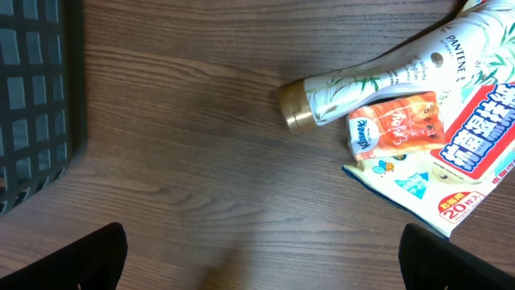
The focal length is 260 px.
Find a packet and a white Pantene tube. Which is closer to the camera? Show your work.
Packet: pixel (396, 127), depth ≈ 23.3 cm
White Pantene tube: pixel (460, 56), depth ≈ 19.9 cm
Compare the depths: 19.9 < 23.3
Closer: white Pantene tube
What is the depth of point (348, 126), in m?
0.247
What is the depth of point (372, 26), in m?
0.248
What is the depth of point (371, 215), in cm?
30.8
